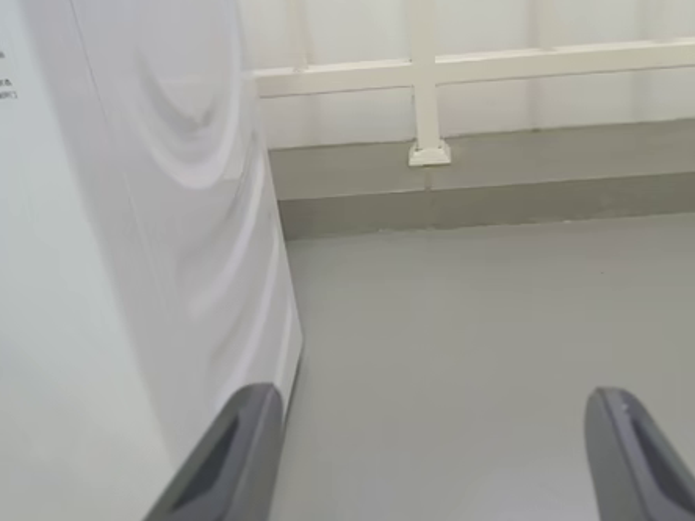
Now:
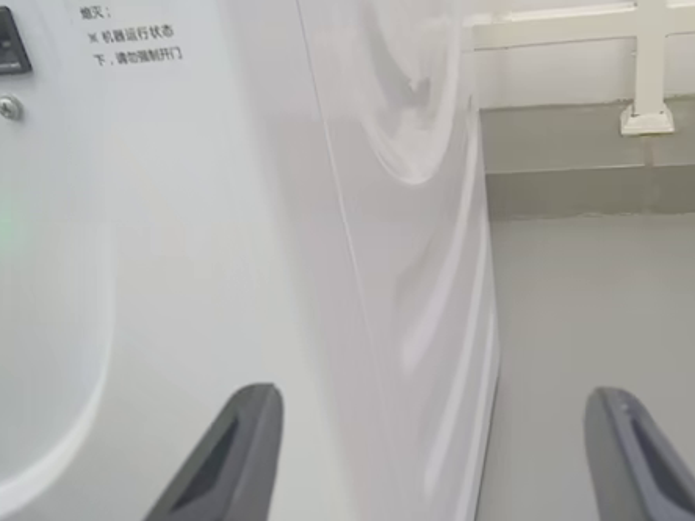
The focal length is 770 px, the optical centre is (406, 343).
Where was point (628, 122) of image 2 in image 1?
[413, 156]
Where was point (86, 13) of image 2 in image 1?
out of view
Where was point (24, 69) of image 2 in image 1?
out of view
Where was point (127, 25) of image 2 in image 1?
out of view
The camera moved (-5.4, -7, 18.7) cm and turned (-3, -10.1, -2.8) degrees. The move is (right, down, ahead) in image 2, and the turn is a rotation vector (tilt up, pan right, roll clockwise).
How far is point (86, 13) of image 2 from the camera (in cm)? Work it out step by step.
Match in image 1: out of view, so can't triangulate
Depth by eye ~ 22.9 cm
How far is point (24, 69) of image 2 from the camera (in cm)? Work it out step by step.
Match in image 1: out of view, so can't triangulate
Depth by eye ~ 26.3 cm
